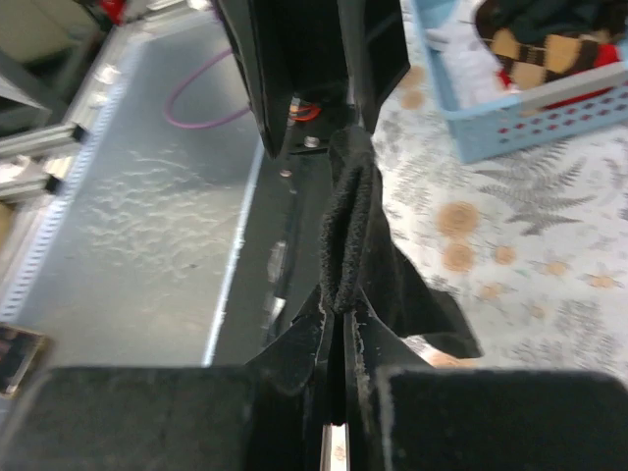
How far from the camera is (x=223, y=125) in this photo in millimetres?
625

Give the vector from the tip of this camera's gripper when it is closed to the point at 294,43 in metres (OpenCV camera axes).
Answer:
(-0.018, -0.110, 0.051)

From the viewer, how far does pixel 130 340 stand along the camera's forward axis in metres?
0.501

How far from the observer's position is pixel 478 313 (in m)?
0.355

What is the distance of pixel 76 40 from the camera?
2.488 metres

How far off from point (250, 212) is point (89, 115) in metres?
0.479

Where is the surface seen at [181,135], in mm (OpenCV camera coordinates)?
(-199, -150, 655)

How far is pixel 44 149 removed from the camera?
78.8 cm

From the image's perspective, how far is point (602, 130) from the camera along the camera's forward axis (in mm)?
384

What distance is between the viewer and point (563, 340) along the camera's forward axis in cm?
31.8

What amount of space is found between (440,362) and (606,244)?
0.171 m

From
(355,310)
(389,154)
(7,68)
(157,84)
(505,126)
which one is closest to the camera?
(355,310)

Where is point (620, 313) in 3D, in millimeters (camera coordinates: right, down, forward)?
(237, 60, 309)

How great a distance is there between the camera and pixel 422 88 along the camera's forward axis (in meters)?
0.505

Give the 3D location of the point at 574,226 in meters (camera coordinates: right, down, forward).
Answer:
(0.228, -0.008, 0.355)

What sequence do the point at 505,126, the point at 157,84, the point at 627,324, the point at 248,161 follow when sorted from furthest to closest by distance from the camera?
the point at 157,84, the point at 248,161, the point at 505,126, the point at 627,324

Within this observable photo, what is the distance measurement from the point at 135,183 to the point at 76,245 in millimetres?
122

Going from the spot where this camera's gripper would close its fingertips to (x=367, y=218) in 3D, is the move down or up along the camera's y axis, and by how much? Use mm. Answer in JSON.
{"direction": "up", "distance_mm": 25}

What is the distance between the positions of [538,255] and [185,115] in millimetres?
545

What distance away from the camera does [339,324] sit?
10.4 centimetres

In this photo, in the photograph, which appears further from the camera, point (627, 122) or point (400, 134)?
point (400, 134)

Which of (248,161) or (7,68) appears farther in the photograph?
(7,68)

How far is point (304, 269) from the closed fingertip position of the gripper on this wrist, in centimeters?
29.8

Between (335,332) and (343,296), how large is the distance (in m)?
0.014

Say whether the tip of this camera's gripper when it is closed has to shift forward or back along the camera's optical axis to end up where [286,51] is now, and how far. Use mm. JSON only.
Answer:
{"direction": "forward", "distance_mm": 53}

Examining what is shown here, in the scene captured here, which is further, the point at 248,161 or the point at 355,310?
the point at 248,161

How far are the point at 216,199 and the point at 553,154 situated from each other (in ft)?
1.281
